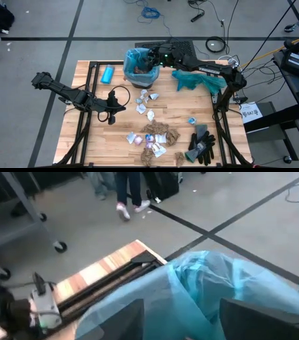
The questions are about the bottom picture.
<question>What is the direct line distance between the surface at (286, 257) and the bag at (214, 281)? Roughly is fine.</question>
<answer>1.7 m</answer>
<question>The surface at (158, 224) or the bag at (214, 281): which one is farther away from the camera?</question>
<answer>the surface at (158, 224)</answer>
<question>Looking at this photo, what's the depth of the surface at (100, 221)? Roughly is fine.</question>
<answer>2.8 m</answer>
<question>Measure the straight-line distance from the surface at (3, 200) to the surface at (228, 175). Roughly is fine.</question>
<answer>3.3 m</answer>
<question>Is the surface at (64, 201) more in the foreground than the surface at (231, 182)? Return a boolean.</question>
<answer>false</answer>
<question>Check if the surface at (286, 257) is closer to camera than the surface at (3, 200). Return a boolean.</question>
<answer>true</answer>
